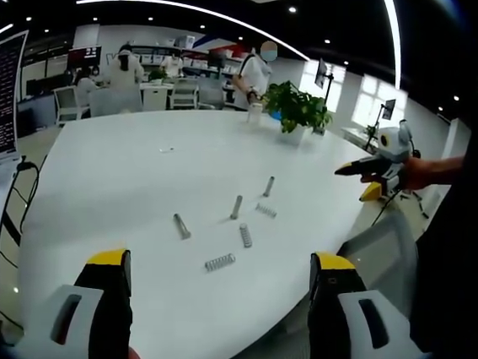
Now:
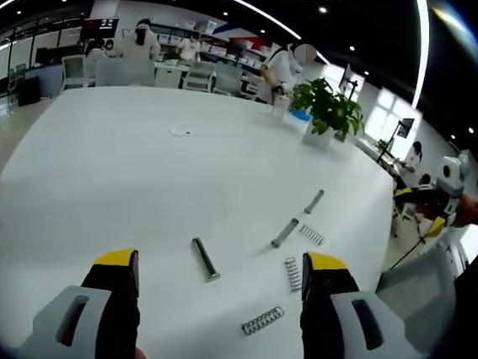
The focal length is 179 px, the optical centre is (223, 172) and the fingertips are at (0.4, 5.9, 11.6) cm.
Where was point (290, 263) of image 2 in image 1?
[244, 229]
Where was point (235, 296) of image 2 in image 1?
[201, 247]
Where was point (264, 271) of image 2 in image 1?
[223, 233]
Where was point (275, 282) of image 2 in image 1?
[231, 240]
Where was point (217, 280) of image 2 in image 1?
[190, 238]
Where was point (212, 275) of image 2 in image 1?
[186, 234]
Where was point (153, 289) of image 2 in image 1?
[146, 253]
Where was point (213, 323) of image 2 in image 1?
[186, 262]
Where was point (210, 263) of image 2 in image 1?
[184, 228]
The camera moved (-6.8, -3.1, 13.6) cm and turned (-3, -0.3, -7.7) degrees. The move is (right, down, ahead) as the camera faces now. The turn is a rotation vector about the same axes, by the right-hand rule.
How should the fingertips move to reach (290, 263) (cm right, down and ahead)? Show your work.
In image 1: (244, 229)
Lens distortion: too large to triangulate
Depth by eye ≈ 22.7 cm
Right of the camera ≈ 9.9 cm
Down from the camera ≈ 13.5 cm
From the fingertips = (right, down, depth) - fingertips = (9.9, 13.5, 22.7) - (0.4, 5.9, 11.6) = (9.5, 7.6, 11.1) cm
Would closing now pinch that exact spot? no
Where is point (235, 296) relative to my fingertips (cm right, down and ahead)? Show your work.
In image 1: (201, 247)
Lens distortion: too large to triangulate
Depth by eye ≈ 17.1 cm
Right of the camera ≈ 1.4 cm
Down from the camera ≈ 14.4 cm
From the fingertips = (right, down, depth) - fingertips = (1.4, 14.4, 17.1) - (0.4, 5.9, 11.6) = (1.0, 8.5, 5.5) cm
Would closing now pinch that exact spot? no
